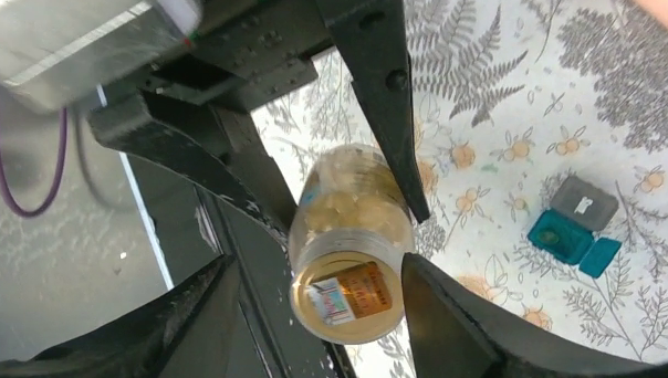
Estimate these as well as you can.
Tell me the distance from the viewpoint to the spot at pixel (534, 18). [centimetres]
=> 38.1 cm
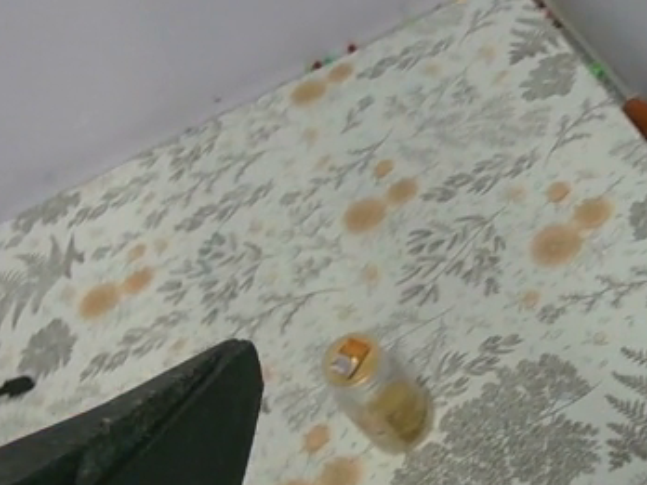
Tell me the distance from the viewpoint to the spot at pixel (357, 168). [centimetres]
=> 76.4 cm
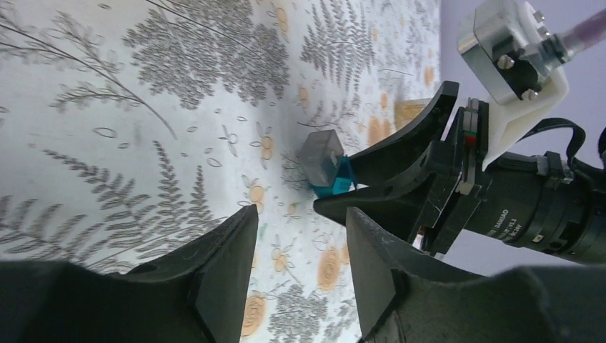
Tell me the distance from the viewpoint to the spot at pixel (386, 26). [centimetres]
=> 39.7 cm
